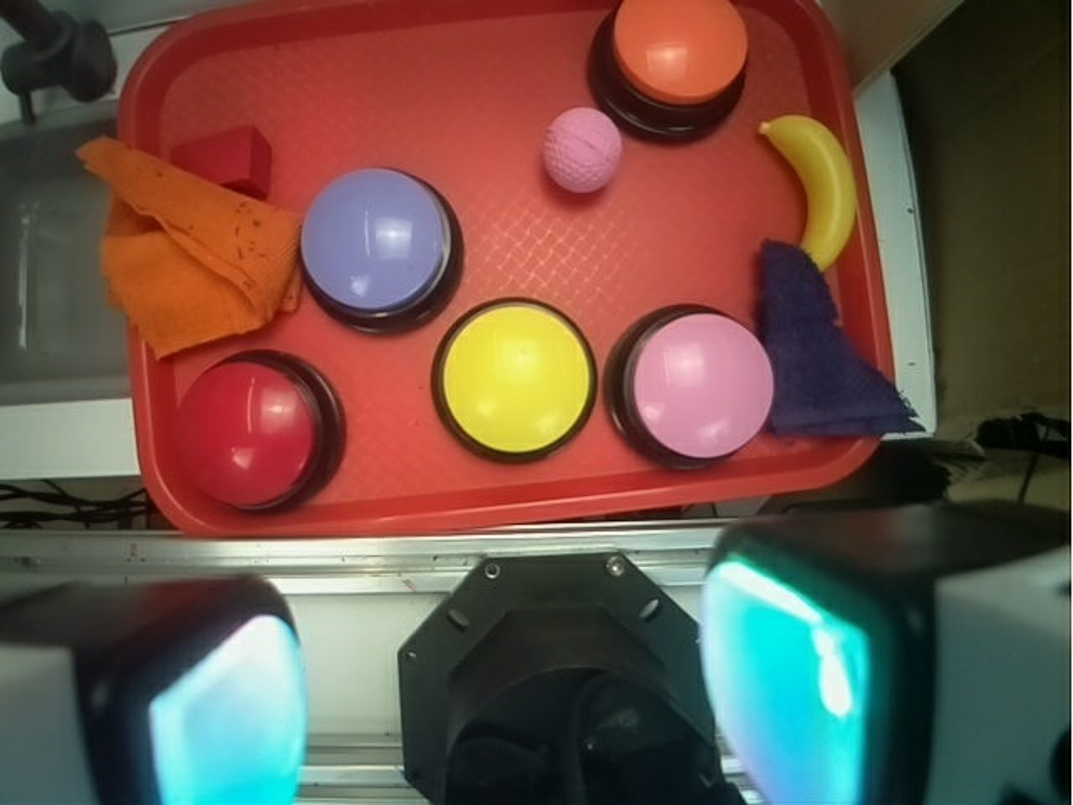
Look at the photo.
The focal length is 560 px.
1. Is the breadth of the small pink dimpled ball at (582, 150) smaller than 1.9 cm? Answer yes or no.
No
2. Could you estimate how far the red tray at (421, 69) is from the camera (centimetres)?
31.0 cm
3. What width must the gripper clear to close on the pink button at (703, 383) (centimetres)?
7.2 cm
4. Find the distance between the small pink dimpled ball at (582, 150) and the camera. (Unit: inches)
10.9 in
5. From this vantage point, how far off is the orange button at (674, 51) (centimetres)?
27.2 cm
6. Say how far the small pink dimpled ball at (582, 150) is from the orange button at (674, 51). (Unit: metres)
0.071 m
